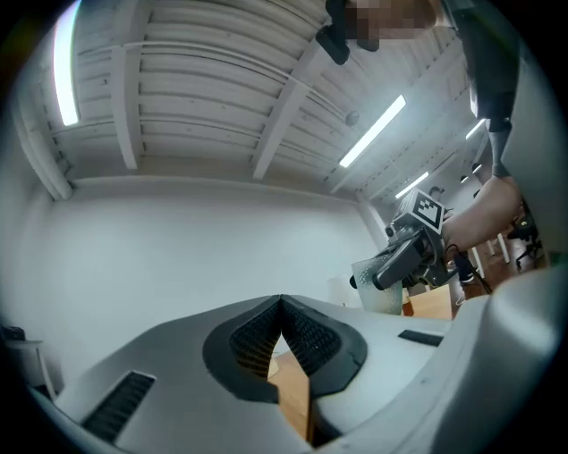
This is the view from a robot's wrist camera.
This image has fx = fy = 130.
From the surface at (316, 162) to the surface at (284, 346) it is 2.68 meters.
From the surface at (336, 236) to the surface at (161, 211) it is 2.55 meters.
From the surface at (252, 263) to the surface at (278, 250) it is 0.36 meters.
Seen from the camera, the surface at (316, 162) lies at a depth of 2.22 meters.
